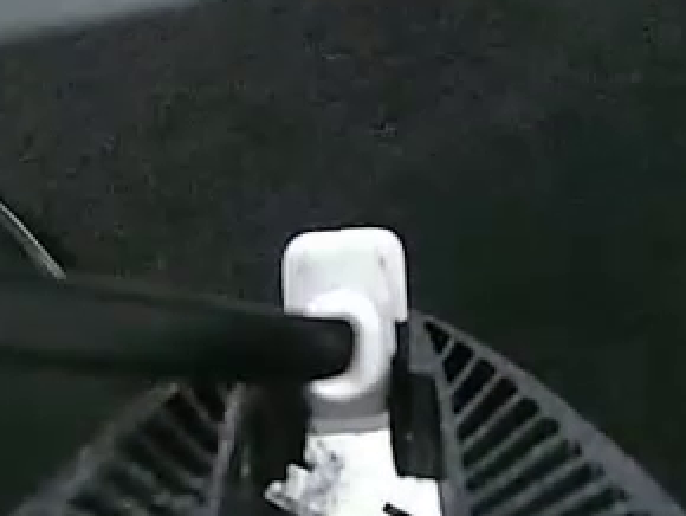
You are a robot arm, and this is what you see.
- the surface at <403, 398> camera depth (mm): 122
- the surface at <576, 164> rearward offset from the surface at <419, 370> (mm): 119
- distance the surface at <651, 266> to the surface at <672, 465> (mm): 42
- the surface at <651, 266> depth (mm): 230
- dist the surface at <576, 164> to the surface at <403, 398> (mm): 131
